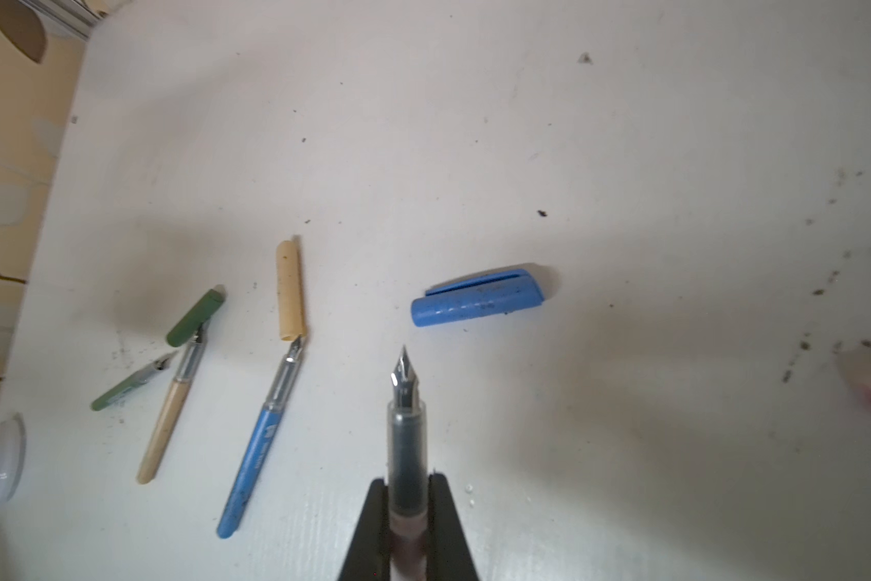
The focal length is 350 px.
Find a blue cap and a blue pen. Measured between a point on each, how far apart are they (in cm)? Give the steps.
Blue cap: at (501, 292), depth ≈ 14.4 cm
Blue pen: at (271, 412), depth ≈ 20.0 cm
Gap in the image plane ≈ 13.4 cm
Depth gap = 20.0 − 14.4 = 5.6 cm
Total distance = √(gap in the image plane² + depth gap²) = √(13.4² + 5.6²) = 14.5 cm
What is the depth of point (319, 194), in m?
0.223
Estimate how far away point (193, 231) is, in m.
0.292
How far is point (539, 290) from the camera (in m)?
0.139
